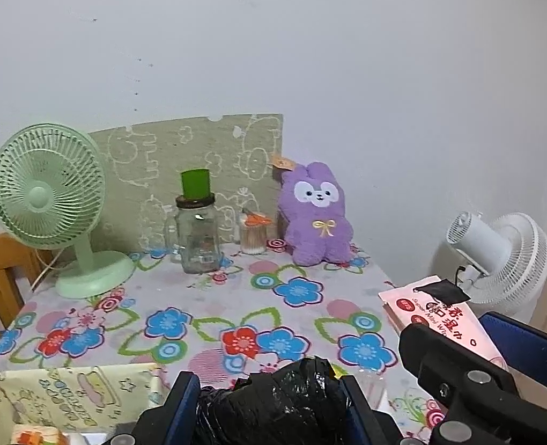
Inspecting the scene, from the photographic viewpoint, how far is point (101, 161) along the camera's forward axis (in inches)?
18.10

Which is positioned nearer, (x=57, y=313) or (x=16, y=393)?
(x=16, y=393)

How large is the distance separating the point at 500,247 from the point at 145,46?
2.957 feet

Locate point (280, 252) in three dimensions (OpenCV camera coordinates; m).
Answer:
(0.015, 0.062, 0.688)

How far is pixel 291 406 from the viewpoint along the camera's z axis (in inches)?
3.37

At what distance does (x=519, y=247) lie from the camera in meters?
0.63

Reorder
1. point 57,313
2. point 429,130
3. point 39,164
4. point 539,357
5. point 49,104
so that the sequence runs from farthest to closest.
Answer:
point 429,130
point 49,104
point 57,313
point 39,164
point 539,357

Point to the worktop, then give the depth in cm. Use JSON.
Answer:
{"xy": [207, 317], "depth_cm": 47.0}

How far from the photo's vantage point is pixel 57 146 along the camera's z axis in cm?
41.0

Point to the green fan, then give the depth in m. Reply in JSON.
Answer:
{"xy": [46, 191], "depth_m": 0.415}

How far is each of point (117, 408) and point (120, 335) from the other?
0.20 metres

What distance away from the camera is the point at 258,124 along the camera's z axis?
68.1 centimetres

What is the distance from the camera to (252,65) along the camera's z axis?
0.64 metres

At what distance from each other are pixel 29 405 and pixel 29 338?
23.9cm

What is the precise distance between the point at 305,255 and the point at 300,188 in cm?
13.5

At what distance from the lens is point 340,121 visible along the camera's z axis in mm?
706

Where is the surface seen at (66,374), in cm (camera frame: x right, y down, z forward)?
(-18.6, 12.5, 22.8)

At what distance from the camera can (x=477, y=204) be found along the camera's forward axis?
0.84 metres

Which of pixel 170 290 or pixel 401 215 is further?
pixel 401 215
